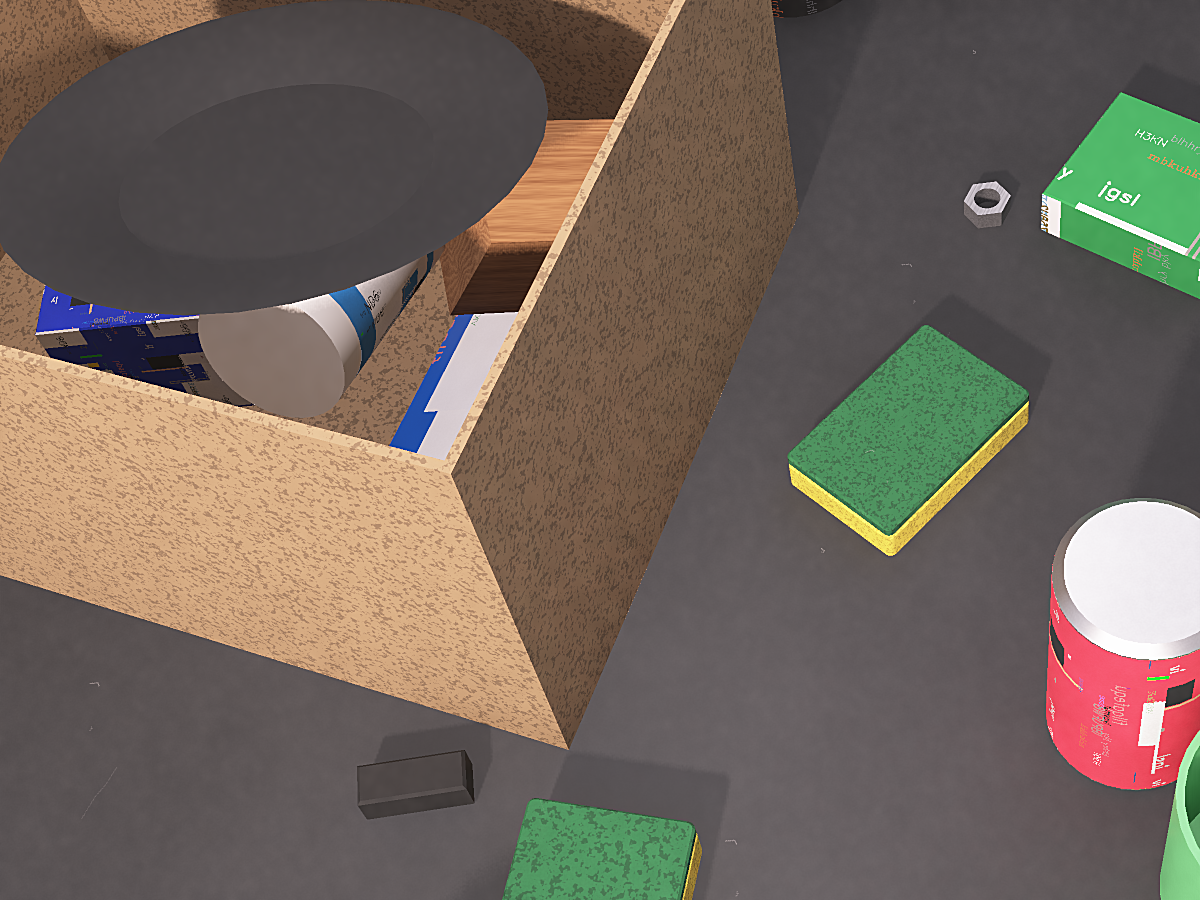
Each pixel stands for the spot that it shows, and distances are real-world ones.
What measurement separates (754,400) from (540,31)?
0.653 ft

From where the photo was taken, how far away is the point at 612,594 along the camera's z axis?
852 mm

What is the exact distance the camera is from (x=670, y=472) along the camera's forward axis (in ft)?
2.914

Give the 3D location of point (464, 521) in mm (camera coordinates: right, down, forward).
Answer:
(-47, 25, 693)

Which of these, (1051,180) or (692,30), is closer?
(692,30)

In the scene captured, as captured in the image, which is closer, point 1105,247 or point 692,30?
point 692,30

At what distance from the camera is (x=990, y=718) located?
0.823m

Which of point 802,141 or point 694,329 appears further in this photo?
point 802,141

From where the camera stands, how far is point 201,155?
0.844m

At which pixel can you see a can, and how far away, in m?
(1126, 642), 0.699 m

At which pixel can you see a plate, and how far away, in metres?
(269, 157), 0.836 metres

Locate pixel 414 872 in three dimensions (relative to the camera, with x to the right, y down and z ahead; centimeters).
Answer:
(-7.7, 17.5, 82.8)

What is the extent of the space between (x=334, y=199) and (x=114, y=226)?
90 millimetres

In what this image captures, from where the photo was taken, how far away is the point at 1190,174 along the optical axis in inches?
36.29

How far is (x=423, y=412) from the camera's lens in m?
0.903

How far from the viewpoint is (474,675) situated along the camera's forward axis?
32.09 inches

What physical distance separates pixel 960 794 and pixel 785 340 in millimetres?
241

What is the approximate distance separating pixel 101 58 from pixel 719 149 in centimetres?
41.3

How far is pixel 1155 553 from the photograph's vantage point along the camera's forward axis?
2.346 ft
